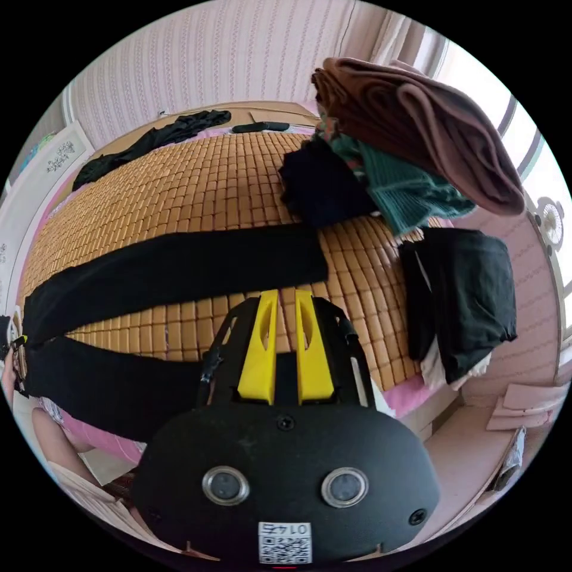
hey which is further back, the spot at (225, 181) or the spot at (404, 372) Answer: the spot at (225, 181)
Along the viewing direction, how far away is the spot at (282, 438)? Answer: 40mm
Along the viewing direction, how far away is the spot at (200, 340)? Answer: 220mm
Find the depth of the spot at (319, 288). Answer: 272mm
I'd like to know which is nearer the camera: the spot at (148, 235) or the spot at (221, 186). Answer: the spot at (148, 235)
